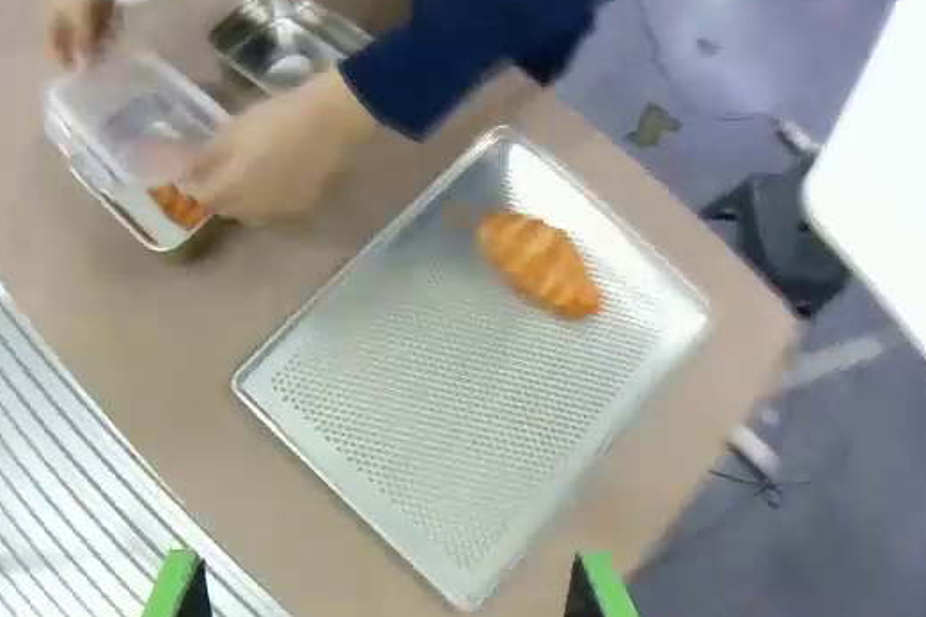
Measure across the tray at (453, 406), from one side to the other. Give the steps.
Real size ≈ 30.5 cm
Edge pixels: (367, 245), (590, 463)
Size in the image = √((590 − 367)² + (463 − 245)²) = 312 px
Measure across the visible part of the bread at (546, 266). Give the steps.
Real size ≈ 13.4 cm
Edge pixels: (494, 214), (592, 312)
Size in the image = √((592 − 494)² + (312 − 214)²) = 139 px
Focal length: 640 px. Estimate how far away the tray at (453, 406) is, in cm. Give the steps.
Depth = focal length × real size ÷ size in the image = 640 × 30.5 ÷ 312 = 62.6 cm
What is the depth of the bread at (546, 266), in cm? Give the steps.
Depth = focal length × real size ÷ size in the image = 640 × 13.4 ÷ 139 = 61.7 cm
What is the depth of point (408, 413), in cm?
60.2
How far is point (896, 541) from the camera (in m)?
1.417
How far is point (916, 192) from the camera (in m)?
0.669
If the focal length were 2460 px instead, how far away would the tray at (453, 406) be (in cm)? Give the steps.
Depth = focal length × real size ÷ size in the image = 2460 × 30.5 ÷ 312 = 240.5 cm
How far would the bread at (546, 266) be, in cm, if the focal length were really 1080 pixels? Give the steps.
Depth = focal length × real size ÷ size in the image = 1080 × 13.4 ÷ 139 = 104.1 cm
